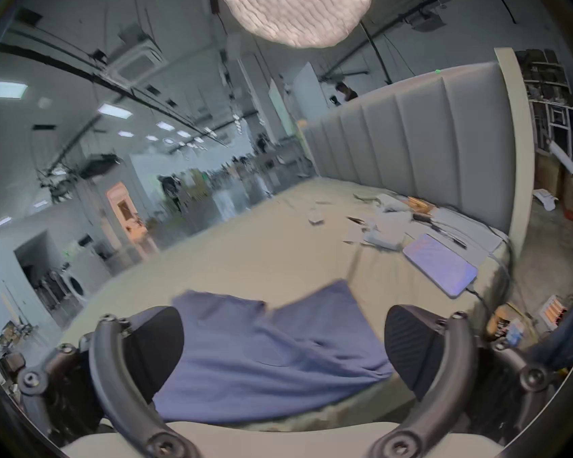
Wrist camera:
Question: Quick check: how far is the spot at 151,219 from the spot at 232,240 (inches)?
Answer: approx 288.2in

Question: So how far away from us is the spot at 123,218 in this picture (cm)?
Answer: 581.8cm or so.

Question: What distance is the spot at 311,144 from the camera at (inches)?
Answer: 43.1in.

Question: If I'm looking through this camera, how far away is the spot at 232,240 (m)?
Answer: Maybe 0.830m.

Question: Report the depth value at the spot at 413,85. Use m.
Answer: The depth is 0.318m.

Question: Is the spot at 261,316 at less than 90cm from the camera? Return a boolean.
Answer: true

